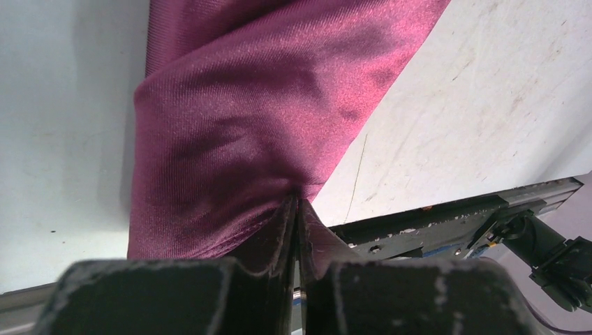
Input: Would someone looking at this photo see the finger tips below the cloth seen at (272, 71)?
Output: yes
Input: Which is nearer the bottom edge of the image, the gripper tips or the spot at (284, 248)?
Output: the spot at (284, 248)
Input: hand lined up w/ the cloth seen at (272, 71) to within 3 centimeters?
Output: no
